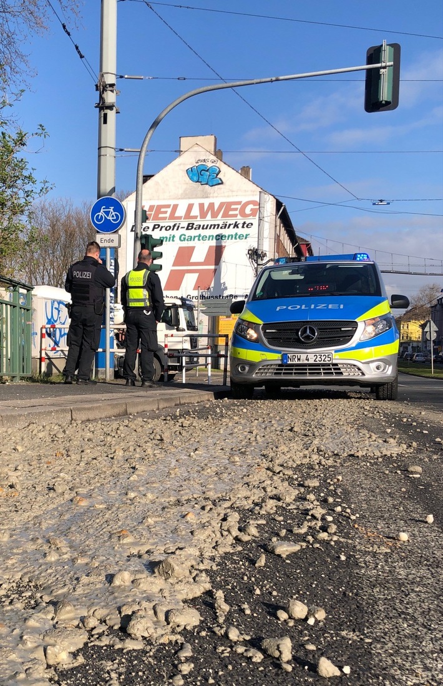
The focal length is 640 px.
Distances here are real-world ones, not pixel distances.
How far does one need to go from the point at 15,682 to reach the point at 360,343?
273 inches

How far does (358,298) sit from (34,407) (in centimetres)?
452

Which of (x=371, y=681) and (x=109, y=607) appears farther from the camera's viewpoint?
(x=109, y=607)

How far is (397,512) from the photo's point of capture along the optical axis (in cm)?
314

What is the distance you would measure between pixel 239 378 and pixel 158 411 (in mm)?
1484

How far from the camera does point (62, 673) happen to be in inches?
63.4

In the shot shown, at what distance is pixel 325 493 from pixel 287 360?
15.8ft

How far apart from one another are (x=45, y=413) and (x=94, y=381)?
4405 millimetres

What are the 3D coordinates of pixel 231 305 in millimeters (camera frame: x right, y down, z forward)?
(164, -598, 10273)

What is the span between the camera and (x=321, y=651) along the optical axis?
1.73 meters

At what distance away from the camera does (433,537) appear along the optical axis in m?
2.78

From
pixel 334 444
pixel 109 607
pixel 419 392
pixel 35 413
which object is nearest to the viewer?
pixel 109 607

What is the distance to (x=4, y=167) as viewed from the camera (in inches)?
494

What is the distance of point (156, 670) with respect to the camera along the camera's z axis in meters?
1.61

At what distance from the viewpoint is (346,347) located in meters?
8.02

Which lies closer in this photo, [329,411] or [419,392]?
[329,411]

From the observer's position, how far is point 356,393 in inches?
414

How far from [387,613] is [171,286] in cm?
3695

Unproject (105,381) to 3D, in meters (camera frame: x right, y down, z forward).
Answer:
(-2.09, 0.70, 11.57)

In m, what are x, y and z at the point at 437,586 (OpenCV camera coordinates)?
(0.75, 0.85, 2.24)

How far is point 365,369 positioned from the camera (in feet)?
26.6

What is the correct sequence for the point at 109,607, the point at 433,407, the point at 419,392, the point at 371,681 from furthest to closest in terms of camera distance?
the point at 419,392
the point at 433,407
the point at 109,607
the point at 371,681

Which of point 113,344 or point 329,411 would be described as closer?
point 329,411
